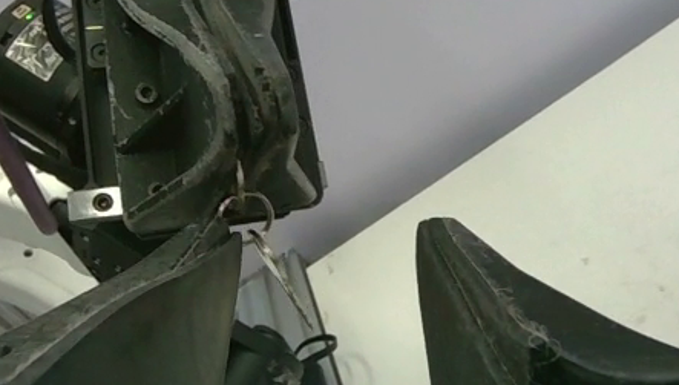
Along the camera's viewing axis, the spot at pixel (131, 52) is 19.9 centimeters out.
In terms of distance to the camera, between the spot at pixel (219, 183) and the spot at pixel (486, 71) the larger belongs to the spot at pixel (486, 71).
From where the picture was taken, the spot at pixel (40, 59) is about 26.8 centimeters away.
The scene depth at the spot at pixel (486, 322) is 9.1 centimeters.
